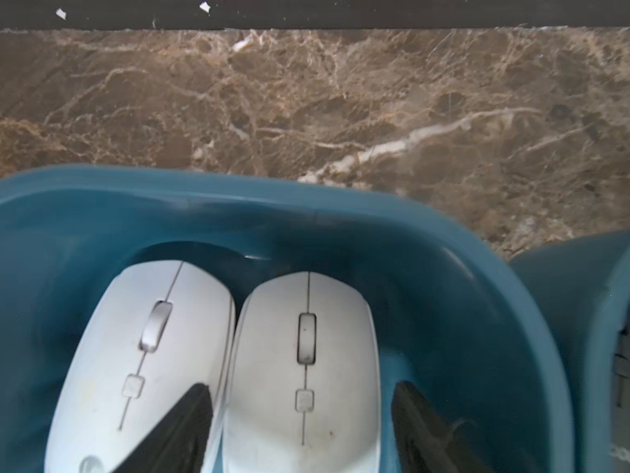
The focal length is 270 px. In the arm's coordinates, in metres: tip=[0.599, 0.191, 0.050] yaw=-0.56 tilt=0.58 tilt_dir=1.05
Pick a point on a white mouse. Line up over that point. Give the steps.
White mouse: pixel (304, 398)
Going straight down, the gripper lands at: (302, 397)
Offset right in the image ≈ 0.000 m
Offset up in the image ≈ 0.000 m
Image right, in the arm's axes = (cos(yaw), sin(yaw)) = (cos(-0.56), sin(-0.56)) = (0.847, -0.531)
Image up, in the arm's axes = (-sin(yaw), cos(yaw)) = (0.531, 0.847)
Move = offset right × image right + offset up × image up = 0.000 × (0.847, -0.531) + 0.000 × (0.531, 0.847) = (0.000, 0.000) m
New position = tip + move = (0.599, 0.191) + (0.000, 0.000) = (0.599, 0.191) m
Distance to move = √(0.000² + 0.000²) = 0.000 m
Lined up before the move (within 0.02 m)? 0.000 < 0.02, so yes
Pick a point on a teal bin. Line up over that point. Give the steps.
Teal bin: pixel (20, 257)
Going straight down, the gripper lands at: (302, 397)
Offset right in the image ≈ -0.084 m
Offset up in the image ≈ 0.043 m
Image right, in the arm's axes = (cos(yaw), sin(yaw)) = (cos(-0.56), sin(-0.56)) = (0.847, -0.531)
Image up, in the arm's axes = (-sin(yaw), cos(yaw)) = (0.531, 0.847)
Move = offset right × image right + offset up × image up = -0.084 × (0.847, -0.531) + 0.043 × (0.531, 0.847) = (-0.048, 0.081) m
New position = tip + move = (0.599, 0.191) + (-0.048, 0.081) = (0.551, 0.272) m
Distance to move = √((-0.048)² + 0.081²) = 0.094 m
Lined up before the move (within 0.02 m)? 0.094 ≥ 0.02, so no
